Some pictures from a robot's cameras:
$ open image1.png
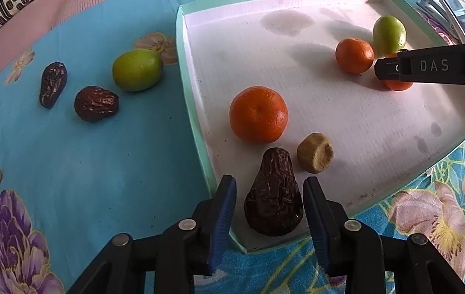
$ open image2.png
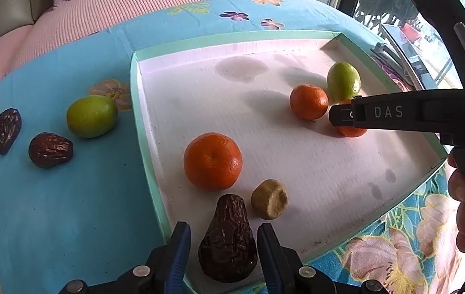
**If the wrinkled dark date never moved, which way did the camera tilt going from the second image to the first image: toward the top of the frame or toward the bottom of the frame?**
toward the bottom of the frame

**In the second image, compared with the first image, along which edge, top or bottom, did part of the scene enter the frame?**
top

